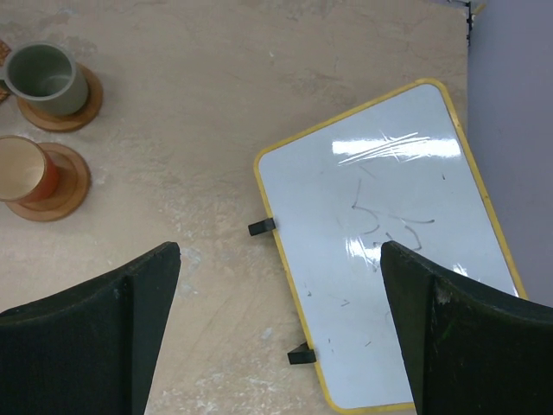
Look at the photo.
| depth to the whiteboard located at [346, 207] | 35 cm |
| closer to viewer the surface at [225, 166] vs the surface at [384, 229] | the surface at [384, 229] |
| the surface at [42, 215] depth value | 37 cm |
| sensor-to-small olive cup located at [44, 76] distance | 38 cm |
| the surface at [21, 118] observed depth | 39 cm |
| depth of the surface at [321, 234] | 36 cm |
